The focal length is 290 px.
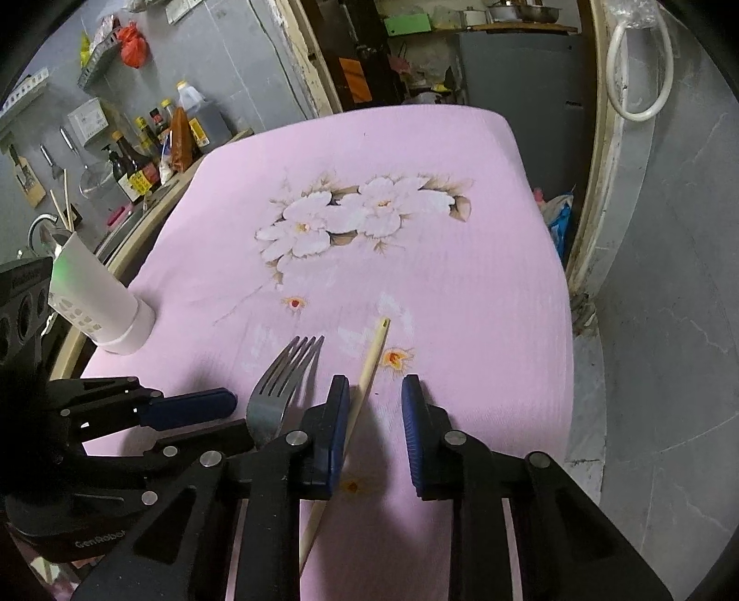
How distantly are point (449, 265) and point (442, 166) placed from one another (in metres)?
0.126

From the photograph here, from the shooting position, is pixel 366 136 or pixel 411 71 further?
pixel 411 71

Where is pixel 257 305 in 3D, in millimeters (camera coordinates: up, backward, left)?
(4, -181, 76)

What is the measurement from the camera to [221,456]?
0.065m

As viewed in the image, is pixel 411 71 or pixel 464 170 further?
pixel 411 71

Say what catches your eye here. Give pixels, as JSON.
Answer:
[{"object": "white slotted plastic utensil holder", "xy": [96, 305]}]

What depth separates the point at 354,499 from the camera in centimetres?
9.9

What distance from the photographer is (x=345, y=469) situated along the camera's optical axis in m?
0.108

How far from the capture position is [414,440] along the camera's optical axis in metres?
0.080

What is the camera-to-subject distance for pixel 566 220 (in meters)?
0.771

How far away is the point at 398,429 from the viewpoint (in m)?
0.113

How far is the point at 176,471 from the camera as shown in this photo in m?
0.081

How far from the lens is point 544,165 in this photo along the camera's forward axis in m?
0.837

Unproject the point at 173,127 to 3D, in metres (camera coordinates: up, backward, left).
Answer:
(0.507, -0.513, 0.545)

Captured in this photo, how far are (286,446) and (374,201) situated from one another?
20.1 cm

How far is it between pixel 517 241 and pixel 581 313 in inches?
35.47

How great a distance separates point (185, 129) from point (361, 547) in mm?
892

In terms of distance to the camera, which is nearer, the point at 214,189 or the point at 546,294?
the point at 546,294
